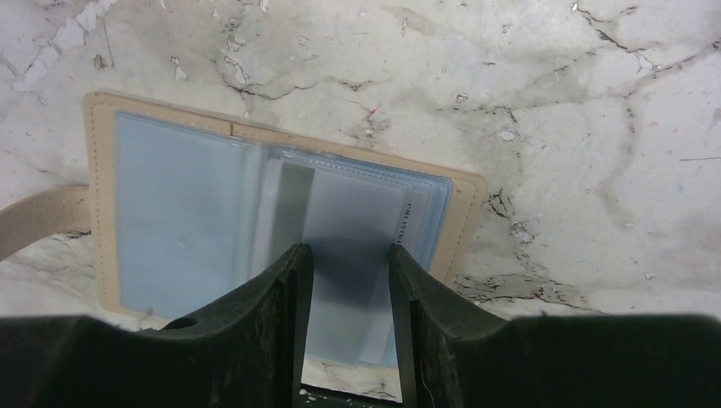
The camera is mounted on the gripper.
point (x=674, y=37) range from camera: 12.4 centimetres
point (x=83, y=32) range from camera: 13.4 centimetres
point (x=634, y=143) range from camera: 13.8 centimetres
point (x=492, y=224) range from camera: 15.5 centimetres
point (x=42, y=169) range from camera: 15.7 centimetres
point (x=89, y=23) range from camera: 13.3 centimetres
